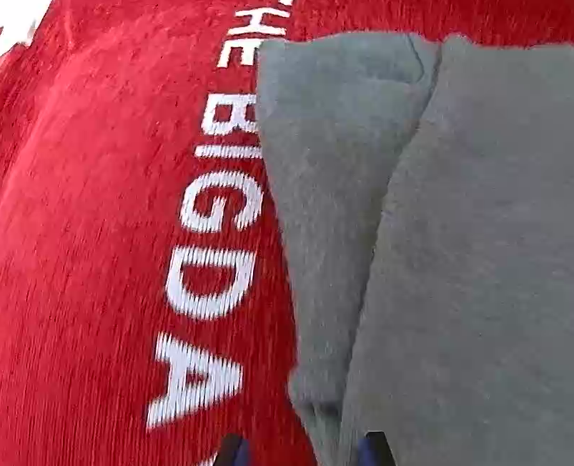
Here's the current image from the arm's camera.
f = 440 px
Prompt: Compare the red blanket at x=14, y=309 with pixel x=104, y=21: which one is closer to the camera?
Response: red blanket at x=14, y=309

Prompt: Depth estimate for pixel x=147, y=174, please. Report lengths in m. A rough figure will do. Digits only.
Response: 0.19

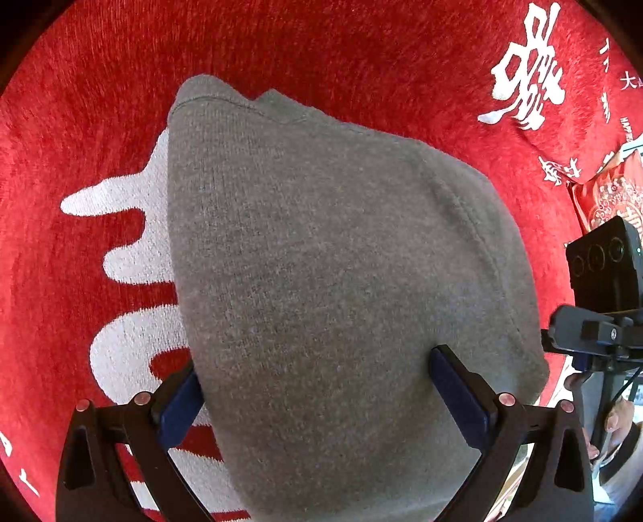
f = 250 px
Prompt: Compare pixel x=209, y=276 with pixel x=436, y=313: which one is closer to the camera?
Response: pixel x=209, y=276

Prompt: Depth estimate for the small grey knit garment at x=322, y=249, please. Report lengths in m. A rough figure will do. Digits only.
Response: 0.09

